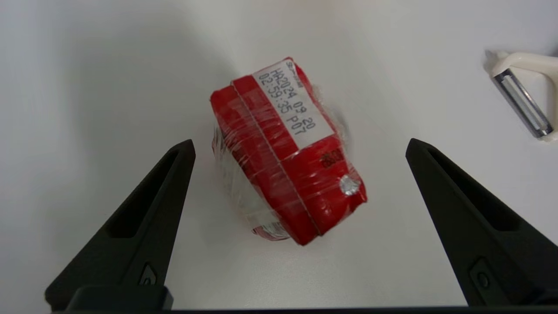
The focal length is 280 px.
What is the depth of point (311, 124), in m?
0.073
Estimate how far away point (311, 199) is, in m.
0.070
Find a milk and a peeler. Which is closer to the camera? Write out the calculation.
Milk: pixel (286, 151), depth ≈ 7.1 cm
Peeler: pixel (525, 93), depth ≈ 19.0 cm
Depths: 7.1 < 19.0
Closer to the camera: milk
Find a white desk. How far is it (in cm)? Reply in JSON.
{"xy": [109, 66], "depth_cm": 16.0}
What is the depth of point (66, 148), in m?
0.148
